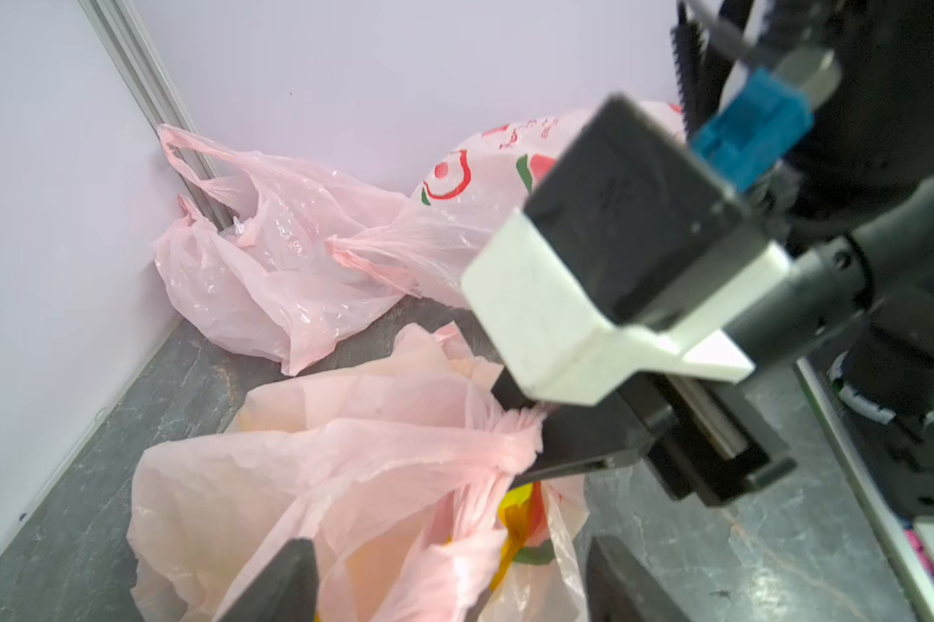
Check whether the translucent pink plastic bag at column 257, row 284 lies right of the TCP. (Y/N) N
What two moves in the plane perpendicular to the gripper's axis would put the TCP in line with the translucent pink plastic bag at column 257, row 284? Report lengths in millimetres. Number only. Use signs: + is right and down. (-183, 79)
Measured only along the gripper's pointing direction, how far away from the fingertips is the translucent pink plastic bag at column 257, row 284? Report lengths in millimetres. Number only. 337
